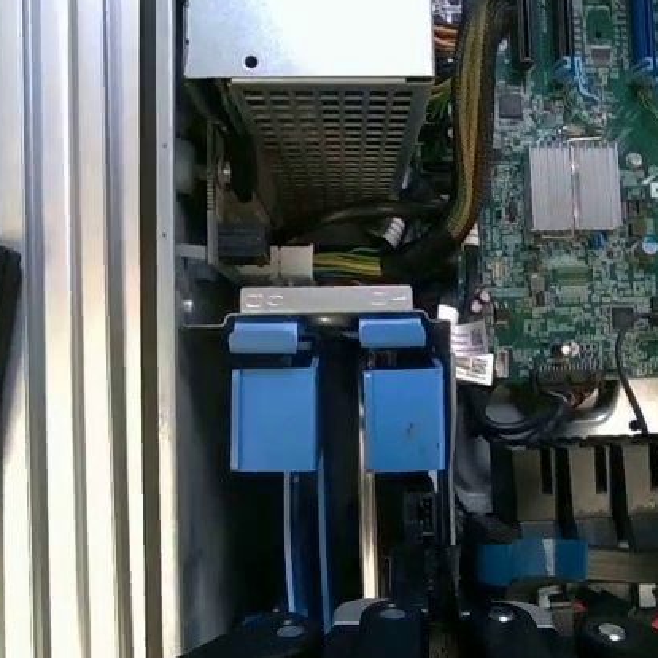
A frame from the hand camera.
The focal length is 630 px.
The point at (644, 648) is 22 centimeters above the table.
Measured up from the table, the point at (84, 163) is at 0 centimeters.
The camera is 32 centimeters above the table.
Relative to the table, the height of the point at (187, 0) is 17 centimeters.
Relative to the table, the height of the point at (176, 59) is 17 centimeters.
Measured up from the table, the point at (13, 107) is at 0 centimeters.
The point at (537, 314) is 2 centimeters above the table.
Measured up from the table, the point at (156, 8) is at 17 centimeters.
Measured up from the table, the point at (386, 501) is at 15 centimeters.
